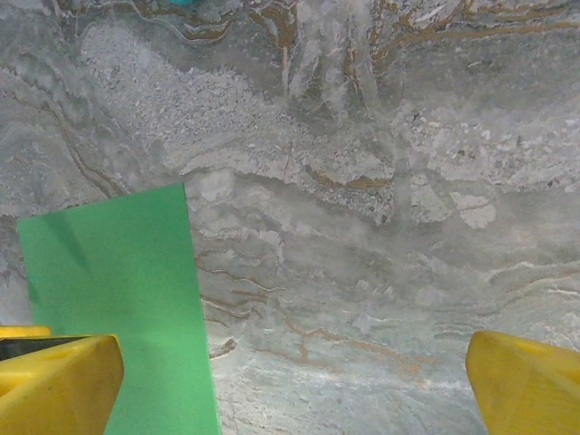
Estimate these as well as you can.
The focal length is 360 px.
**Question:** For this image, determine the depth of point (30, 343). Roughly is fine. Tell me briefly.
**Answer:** Depth: 6 in.

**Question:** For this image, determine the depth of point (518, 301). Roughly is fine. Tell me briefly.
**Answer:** Depth: 5 in.

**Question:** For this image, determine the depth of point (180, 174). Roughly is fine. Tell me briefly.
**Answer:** Depth: 8 in.

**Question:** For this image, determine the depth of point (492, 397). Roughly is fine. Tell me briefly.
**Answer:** Depth: 3 in.

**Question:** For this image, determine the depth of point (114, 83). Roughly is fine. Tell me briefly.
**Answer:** Depth: 9 in.

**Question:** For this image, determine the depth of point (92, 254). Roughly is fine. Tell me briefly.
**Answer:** Depth: 10 in.

